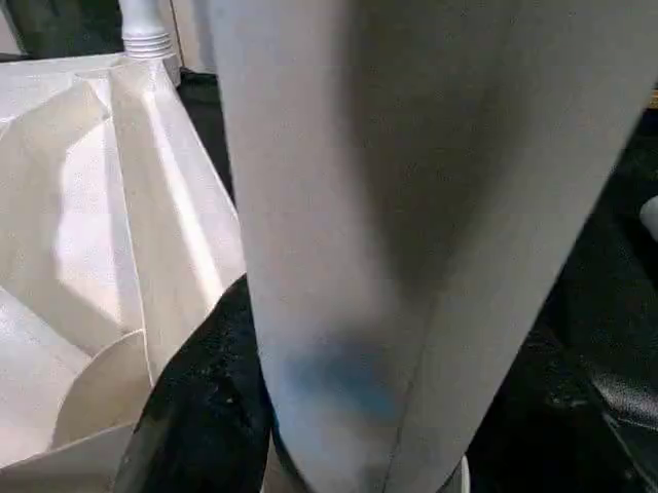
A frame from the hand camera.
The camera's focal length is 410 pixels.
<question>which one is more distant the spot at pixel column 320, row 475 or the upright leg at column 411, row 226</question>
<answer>spot at pixel column 320, row 475</answer>
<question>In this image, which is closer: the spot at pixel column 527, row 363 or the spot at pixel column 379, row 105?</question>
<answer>spot at pixel column 379, row 105</answer>
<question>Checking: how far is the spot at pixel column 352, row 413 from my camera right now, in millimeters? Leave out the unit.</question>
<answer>64</answer>
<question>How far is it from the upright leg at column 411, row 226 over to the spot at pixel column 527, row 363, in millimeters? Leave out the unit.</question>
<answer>42</answer>
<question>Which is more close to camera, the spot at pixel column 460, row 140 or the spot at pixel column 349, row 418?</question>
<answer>spot at pixel column 460, row 140</answer>
